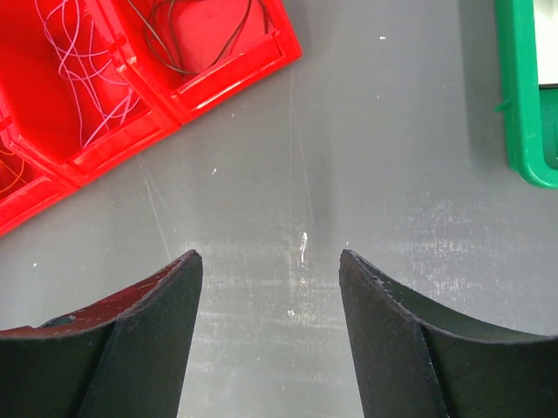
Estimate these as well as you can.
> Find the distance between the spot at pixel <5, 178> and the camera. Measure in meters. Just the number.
0.369
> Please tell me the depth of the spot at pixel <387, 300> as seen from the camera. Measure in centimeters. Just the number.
9.0
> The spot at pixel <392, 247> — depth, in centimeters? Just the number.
28.9
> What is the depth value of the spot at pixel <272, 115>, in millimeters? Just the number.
311
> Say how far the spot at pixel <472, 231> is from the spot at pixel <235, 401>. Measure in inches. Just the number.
10.4
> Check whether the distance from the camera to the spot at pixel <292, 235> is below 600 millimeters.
yes
